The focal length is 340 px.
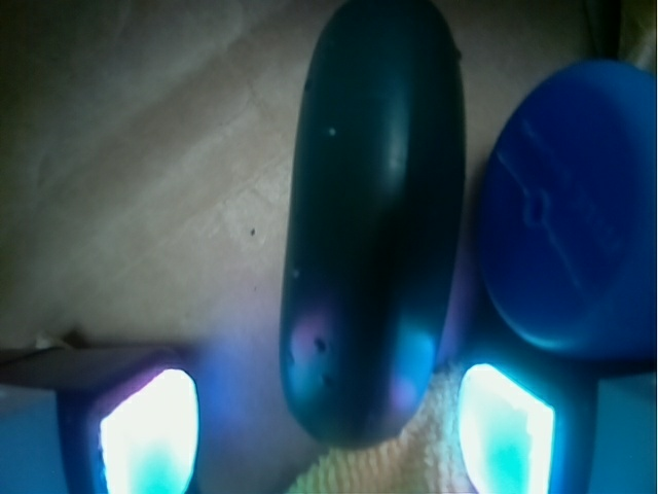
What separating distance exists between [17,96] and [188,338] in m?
0.061

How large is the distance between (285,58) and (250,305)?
5.1 centimetres

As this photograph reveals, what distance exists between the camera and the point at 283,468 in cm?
7.1

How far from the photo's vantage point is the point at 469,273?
0.220ft

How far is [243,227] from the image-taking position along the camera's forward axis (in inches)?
2.77

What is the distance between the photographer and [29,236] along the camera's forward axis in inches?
2.83

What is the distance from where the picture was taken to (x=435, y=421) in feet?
0.222

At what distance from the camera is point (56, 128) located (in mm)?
66

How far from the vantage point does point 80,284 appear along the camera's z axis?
7.4 cm

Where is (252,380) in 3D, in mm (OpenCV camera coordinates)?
(-13, 27, 71)

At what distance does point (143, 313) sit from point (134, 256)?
0.013m

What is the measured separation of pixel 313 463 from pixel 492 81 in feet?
0.285

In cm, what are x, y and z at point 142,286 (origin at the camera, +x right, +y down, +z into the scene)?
(-3.7, 0.8, 7.3)

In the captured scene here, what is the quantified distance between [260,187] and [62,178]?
0.043 meters

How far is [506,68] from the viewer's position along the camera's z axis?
65 millimetres

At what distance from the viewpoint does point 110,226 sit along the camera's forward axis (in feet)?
0.236

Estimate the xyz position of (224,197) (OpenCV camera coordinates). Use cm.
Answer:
(-1.8, -1.1, 7.1)
